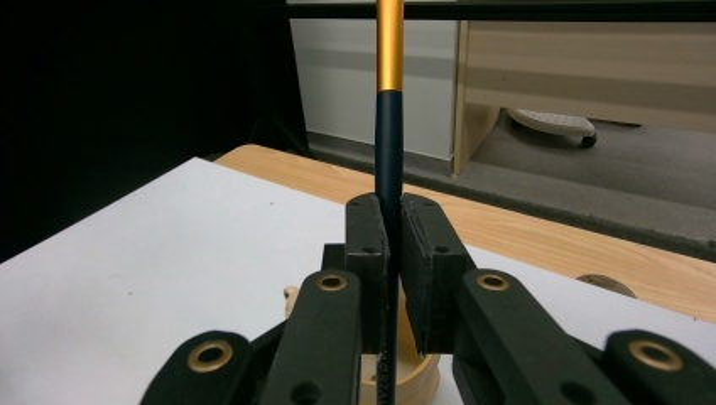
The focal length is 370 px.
Tell me the distance from the viewpoint to the cup.
Depth: 18cm.
Order the spot at pixel <499, 51> and the spot at pixel <338, 164> by distance to the camera: which is closest?
The spot at pixel <499, 51> is nearer the lens.
